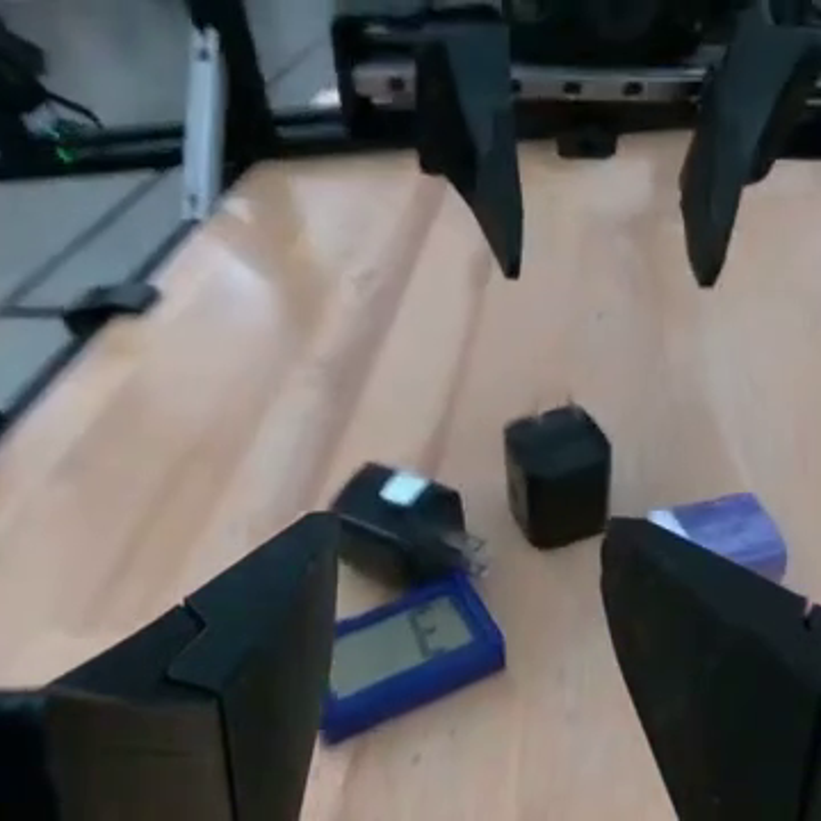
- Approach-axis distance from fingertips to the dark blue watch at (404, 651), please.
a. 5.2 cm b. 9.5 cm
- b
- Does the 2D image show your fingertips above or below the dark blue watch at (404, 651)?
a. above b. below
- a
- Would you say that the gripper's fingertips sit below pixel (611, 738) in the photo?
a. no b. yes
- a
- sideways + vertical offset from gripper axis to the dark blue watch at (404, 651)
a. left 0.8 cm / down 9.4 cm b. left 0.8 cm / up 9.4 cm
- a
